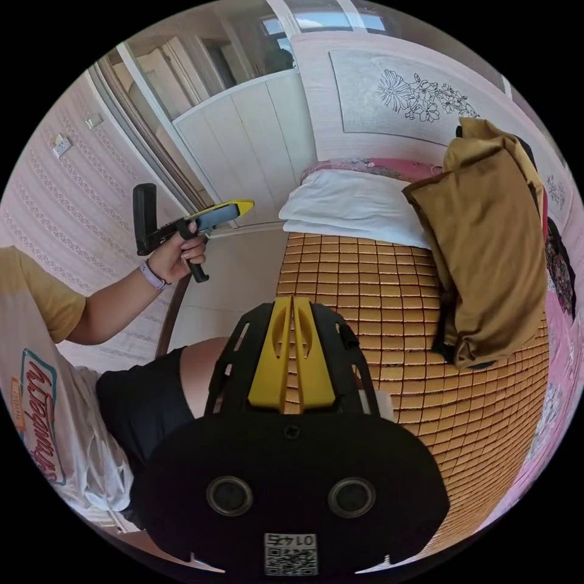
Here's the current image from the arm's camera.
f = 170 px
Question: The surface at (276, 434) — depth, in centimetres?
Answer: The depth is 4.3 centimetres.

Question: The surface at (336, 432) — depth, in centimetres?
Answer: Maybe 4.3 centimetres.

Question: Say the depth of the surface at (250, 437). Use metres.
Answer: 0.042 metres.

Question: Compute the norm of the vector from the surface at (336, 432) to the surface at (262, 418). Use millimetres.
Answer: About 24 millimetres.

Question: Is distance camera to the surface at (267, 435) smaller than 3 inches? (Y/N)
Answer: Y

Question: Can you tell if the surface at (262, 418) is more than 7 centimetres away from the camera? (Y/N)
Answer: N

